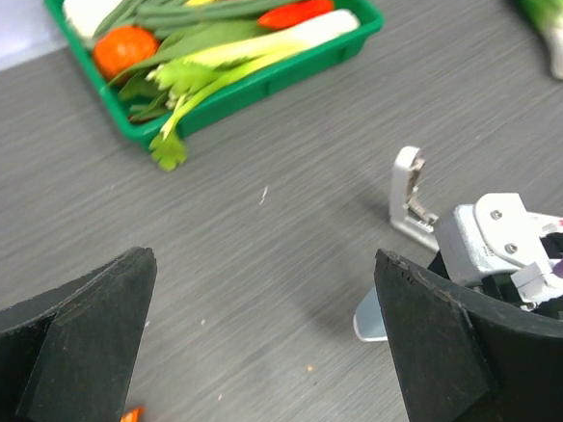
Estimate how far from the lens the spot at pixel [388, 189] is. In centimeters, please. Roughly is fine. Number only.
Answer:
47
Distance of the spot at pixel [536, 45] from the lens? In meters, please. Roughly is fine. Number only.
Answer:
0.61
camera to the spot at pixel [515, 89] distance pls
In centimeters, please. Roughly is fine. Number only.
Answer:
57
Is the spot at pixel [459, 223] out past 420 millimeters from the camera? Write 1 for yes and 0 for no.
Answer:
0
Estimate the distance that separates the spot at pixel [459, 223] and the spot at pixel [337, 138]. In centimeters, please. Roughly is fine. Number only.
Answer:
30
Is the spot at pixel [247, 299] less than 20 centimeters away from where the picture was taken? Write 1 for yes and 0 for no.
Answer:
0
